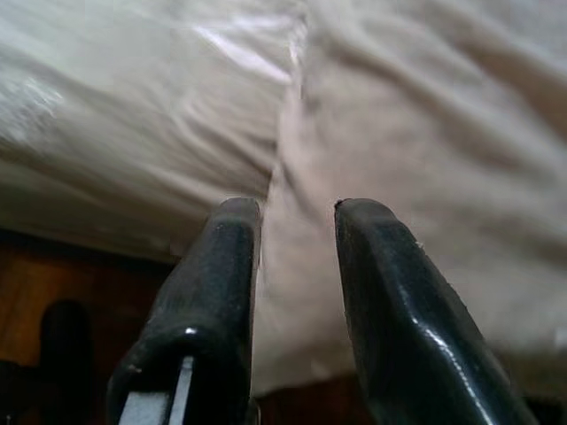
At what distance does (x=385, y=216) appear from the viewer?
0.080 m

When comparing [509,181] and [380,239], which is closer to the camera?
[380,239]

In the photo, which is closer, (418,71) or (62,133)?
(418,71)

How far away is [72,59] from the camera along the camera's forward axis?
0.289 m

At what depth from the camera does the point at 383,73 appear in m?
0.183

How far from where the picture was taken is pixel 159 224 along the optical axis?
324 millimetres

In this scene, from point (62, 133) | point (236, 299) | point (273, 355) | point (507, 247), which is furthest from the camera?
point (62, 133)

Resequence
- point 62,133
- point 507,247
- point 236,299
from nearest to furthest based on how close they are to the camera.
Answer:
point 236,299, point 507,247, point 62,133

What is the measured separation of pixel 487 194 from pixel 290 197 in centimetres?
9.3

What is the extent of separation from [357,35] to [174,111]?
0.162 m

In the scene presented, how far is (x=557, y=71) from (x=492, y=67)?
0.034m

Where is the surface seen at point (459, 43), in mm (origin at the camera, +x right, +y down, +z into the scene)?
(94, -91, 192)

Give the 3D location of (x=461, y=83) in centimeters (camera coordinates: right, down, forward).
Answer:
(9.1, -6.6, 18.3)

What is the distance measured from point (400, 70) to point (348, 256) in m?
0.139

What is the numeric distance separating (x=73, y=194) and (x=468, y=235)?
0.974ft

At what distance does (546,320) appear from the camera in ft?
0.565

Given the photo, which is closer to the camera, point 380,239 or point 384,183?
point 380,239

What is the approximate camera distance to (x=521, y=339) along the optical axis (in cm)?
17.0

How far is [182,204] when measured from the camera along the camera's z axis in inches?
11.60

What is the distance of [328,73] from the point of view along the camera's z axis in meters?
0.184

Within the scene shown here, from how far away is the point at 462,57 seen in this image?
18.9cm

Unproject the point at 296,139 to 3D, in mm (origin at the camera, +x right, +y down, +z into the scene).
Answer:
(5, -36, 179)

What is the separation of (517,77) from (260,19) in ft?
0.731
